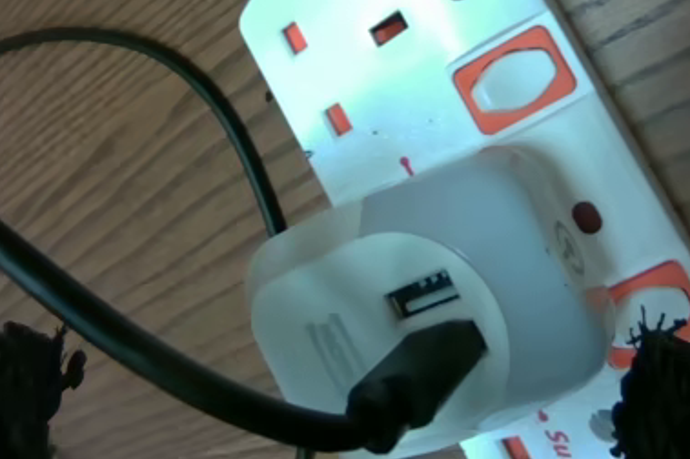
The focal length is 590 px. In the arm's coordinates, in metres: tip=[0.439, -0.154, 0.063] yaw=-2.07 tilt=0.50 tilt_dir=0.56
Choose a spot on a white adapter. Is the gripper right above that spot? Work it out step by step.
White adapter: at (408, 275)
Where the gripper would land: (346, 360)
Offset right in the image ≈ 0.005 m
Offset up in the image ≈ 0.011 m
Image right, in the arm's axes = (cos(yaw), sin(yaw)) = (cos(-2.07), sin(-2.07)) = (-0.479, -0.878)
Image up, in the arm's axes = (-sin(yaw), cos(yaw)) = (0.878, -0.479)
Move = offset right × image right + offset up × image up = 0.005 × (-0.479, -0.878) + 0.011 × (0.878, -0.479) = (0.007, -0.010) m
New position = tip + move = (0.439, -0.154) + (0.007, -0.010) = (0.446, -0.164) m
Length of the move = √(0.007² + (-0.010)²) = 0.012 m
Lined up (within 0.02 m)? 0.012 < 0.02, so yes
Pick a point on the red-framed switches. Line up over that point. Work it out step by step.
Red-framed switches: at (516, 90)
Where the gripper would land: (346, 360)
Offset right in the image ≈ 0.016 m
Offset up in the image ≈ 0.040 m
Image right, in the arm's axes = (cos(yaw), sin(yaw)) = (cos(-2.07), sin(-2.07)) = (-0.479, -0.878)
Image up, in the arm's axes = (-sin(yaw), cos(yaw)) = (0.878, -0.479)
Move = offset right × image right + offset up × image up = 0.016 × (-0.479, -0.878) + 0.040 × (0.878, -0.479) = (0.027, -0.033) m
New position = tip + move = (0.439, -0.154) + (0.027, -0.033) = (0.466, -0.187) m
Length of the move = √(0.027² + (-0.033)²) = 0.043 m
Lined up already (within 0.02 m)? 0.043 ≥ 0.02, so no
